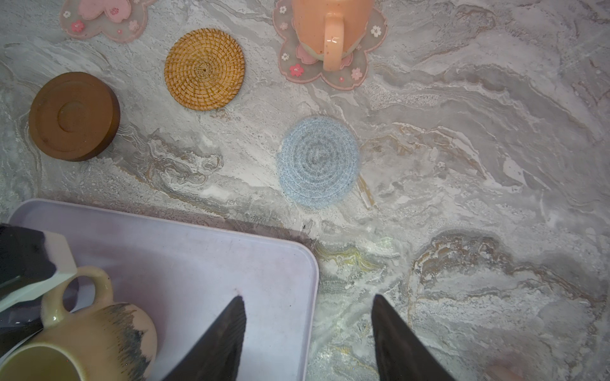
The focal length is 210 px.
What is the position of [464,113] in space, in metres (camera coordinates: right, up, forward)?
(0.206, 0.088, 0.278)

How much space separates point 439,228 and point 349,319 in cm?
15.0

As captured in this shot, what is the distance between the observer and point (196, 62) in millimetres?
286

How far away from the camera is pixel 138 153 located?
27.9 cm

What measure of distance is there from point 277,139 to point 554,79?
0.370 meters

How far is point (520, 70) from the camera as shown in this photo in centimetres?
28.2

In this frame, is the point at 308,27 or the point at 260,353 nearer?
the point at 308,27

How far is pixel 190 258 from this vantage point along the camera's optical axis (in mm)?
262

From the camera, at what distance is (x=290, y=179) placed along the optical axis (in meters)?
0.268

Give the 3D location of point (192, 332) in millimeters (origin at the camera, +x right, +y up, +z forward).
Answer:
(-133, -161, 253)

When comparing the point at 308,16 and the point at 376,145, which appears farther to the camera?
the point at 376,145

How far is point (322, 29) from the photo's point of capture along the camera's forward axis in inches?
8.74

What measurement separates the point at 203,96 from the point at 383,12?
266 millimetres

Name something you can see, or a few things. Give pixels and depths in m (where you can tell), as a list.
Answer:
- rattan (204, 69): 0.285 m
- pink flower coaster (333, 70)

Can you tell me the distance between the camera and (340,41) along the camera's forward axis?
0.649 ft

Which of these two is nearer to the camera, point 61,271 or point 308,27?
point 61,271

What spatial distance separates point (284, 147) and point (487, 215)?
264 mm

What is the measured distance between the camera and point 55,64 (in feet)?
0.964
